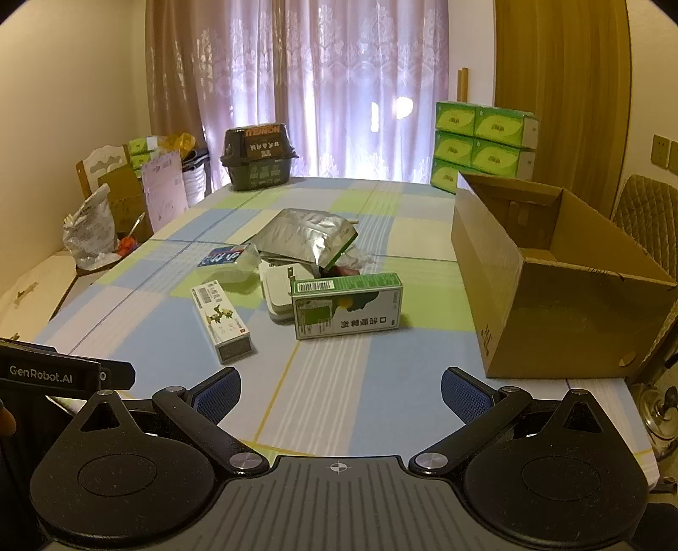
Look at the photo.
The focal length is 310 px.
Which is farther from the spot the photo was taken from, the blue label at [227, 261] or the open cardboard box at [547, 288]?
blue label
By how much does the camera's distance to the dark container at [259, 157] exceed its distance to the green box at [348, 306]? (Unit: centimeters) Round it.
44
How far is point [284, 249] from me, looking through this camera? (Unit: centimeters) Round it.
41
